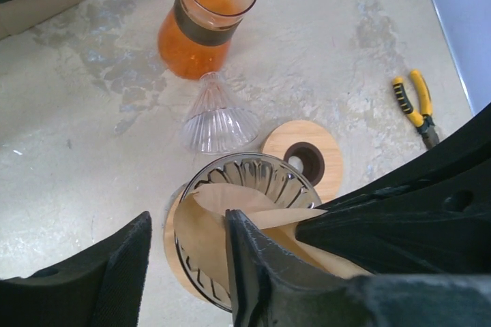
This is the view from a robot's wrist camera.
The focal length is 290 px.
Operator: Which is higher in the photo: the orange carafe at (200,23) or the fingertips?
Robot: The orange carafe at (200,23).
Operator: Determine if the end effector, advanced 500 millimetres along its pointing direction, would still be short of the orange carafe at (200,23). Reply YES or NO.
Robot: NO.
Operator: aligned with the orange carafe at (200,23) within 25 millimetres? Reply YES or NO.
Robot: YES.
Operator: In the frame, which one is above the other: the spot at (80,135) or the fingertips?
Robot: The spot at (80,135).
